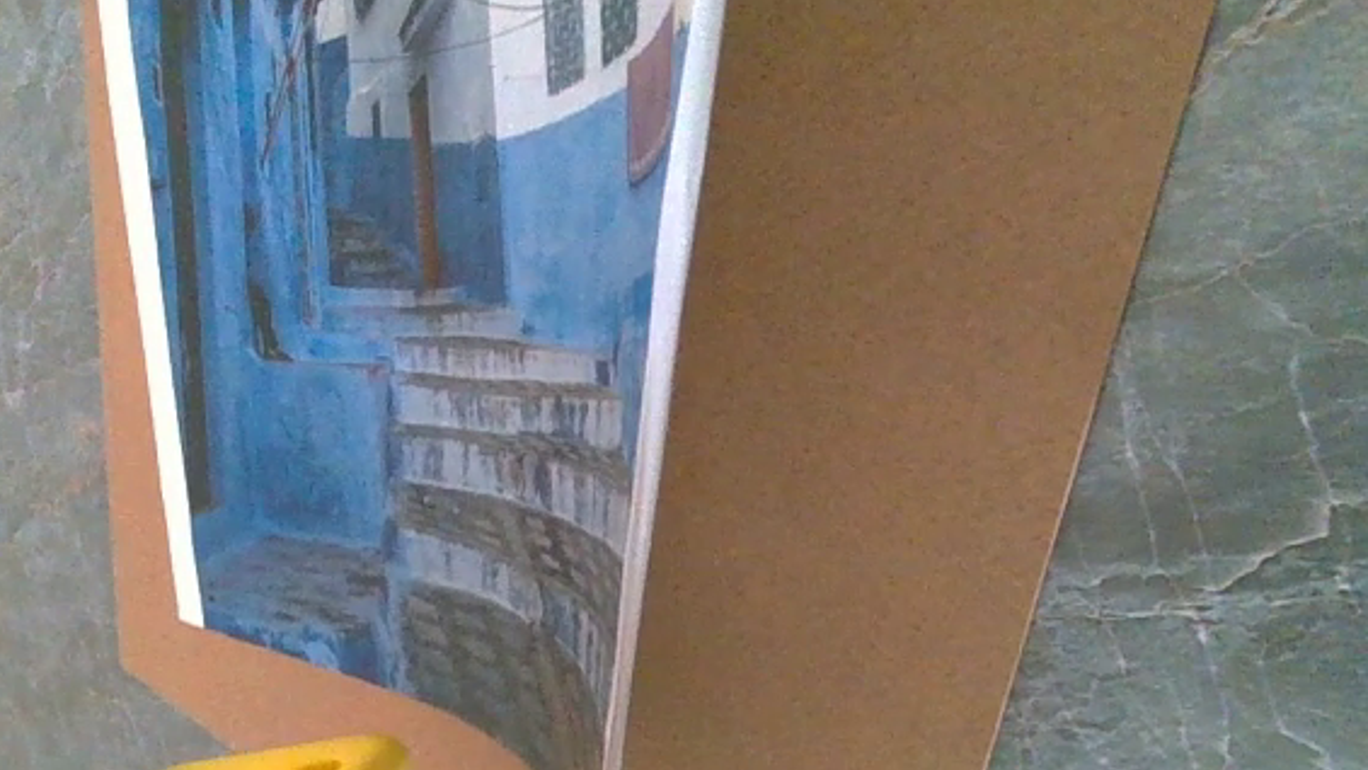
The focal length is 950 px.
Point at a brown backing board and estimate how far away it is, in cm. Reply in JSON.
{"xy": [945, 127], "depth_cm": 14.6}
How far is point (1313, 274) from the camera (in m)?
0.124
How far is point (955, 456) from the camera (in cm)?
15.5
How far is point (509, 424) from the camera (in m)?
0.208
